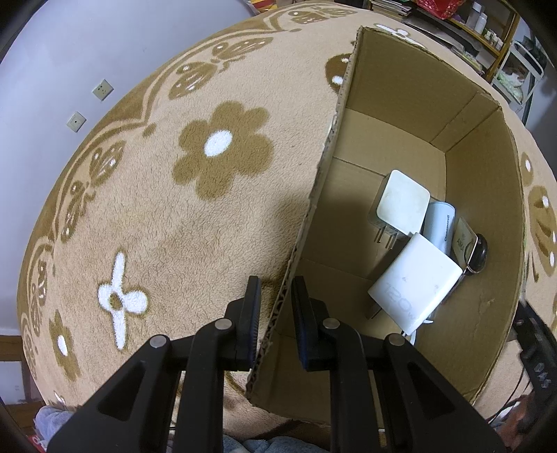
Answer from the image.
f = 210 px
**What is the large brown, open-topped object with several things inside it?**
A cardboard box

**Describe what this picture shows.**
A black gripper reaches over an open cardboard box holding white plastic blocks and other small items, on a beige carpet with a brown and white flower pattern.

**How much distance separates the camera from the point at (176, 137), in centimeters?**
About 22.1 cm

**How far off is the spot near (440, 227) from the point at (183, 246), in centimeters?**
About 23.6 cm

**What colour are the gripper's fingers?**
Black

